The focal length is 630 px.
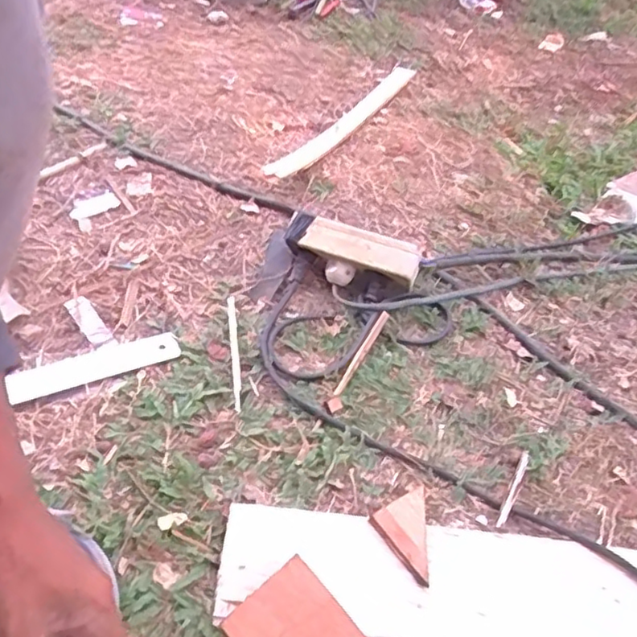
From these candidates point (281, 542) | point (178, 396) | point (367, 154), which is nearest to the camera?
point (281, 542)

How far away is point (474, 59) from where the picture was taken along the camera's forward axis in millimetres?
1259

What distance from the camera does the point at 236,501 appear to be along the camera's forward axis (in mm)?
545

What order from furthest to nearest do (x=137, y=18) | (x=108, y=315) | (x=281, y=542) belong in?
(x=137, y=18) → (x=108, y=315) → (x=281, y=542)

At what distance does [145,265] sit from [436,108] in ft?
1.99

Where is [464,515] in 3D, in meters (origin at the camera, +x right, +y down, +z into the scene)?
(0.128, 0.173, 0.551)

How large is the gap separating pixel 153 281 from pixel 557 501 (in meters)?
0.49

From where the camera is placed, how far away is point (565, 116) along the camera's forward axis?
3.768ft

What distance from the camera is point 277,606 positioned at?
462 millimetres

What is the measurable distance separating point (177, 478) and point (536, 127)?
85.9 centimetres

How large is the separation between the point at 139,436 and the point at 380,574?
0.827 feet

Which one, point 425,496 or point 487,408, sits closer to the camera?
point 425,496

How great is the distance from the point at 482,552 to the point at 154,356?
0.38 metres

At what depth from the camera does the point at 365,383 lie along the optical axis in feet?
2.12

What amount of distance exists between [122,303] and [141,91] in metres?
0.47

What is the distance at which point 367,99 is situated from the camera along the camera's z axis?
3.491 ft

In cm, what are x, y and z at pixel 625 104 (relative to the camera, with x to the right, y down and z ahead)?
(57.1, -39.9, 117.4)

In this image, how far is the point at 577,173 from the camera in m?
0.98

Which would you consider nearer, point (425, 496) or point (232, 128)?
point (425, 496)

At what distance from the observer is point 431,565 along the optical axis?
1.644ft

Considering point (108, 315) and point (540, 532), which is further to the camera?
point (108, 315)

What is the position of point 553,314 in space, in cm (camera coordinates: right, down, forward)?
(28.5, -0.5, 76.0)

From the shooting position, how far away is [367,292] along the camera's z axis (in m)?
0.75
